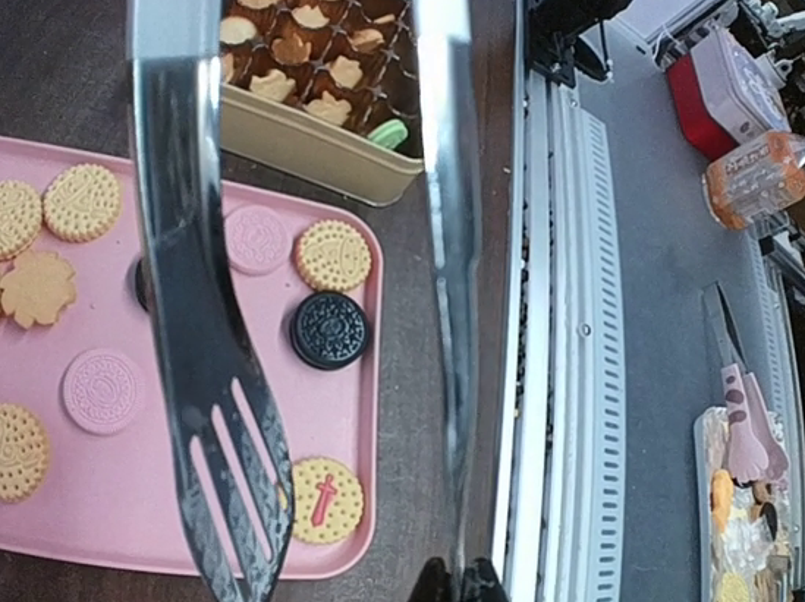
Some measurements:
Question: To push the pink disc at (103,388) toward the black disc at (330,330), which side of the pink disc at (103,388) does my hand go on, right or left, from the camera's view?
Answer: left

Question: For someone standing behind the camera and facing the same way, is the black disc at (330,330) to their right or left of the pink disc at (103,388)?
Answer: right

